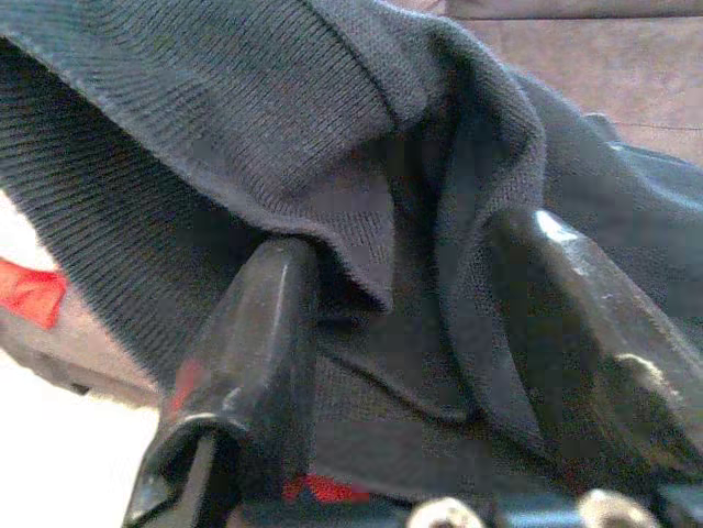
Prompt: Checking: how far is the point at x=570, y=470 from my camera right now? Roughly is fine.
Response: 66 mm.

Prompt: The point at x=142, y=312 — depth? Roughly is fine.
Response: 85 mm.

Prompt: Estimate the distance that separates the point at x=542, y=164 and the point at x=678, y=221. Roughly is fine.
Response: 46 mm.

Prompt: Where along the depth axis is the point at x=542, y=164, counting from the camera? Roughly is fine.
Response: 101 mm.

